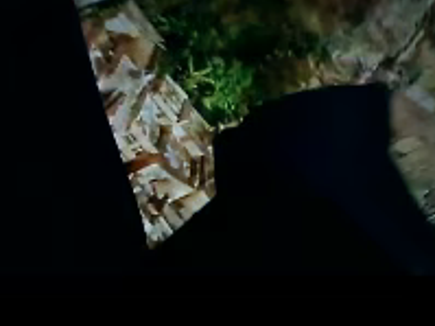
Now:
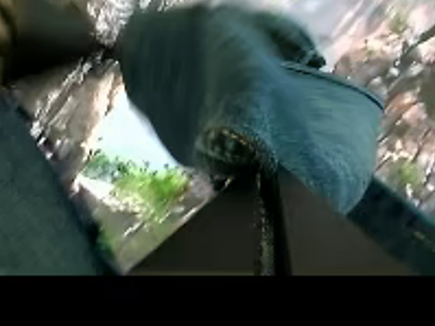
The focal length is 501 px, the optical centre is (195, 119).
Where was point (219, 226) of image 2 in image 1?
on the gripper
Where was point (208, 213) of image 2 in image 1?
on the gripper
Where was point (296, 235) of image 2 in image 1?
on the gripper
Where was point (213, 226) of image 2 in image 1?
on the gripper
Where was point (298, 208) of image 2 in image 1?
on the gripper
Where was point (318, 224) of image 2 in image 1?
on the gripper
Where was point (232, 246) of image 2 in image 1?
on the gripper
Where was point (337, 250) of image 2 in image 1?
on the gripper
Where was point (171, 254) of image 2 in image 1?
on the gripper
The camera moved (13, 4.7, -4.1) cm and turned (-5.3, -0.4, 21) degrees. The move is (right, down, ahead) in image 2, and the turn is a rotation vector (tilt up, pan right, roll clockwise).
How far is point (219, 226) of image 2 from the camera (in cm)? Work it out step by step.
Same point in image 1: it moves with the camera, so can't triangulate
Depth ≈ 11.6 cm
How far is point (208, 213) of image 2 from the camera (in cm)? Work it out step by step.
Same point in image 1: it moves with the camera, so can't triangulate
Depth ≈ 12.3 cm
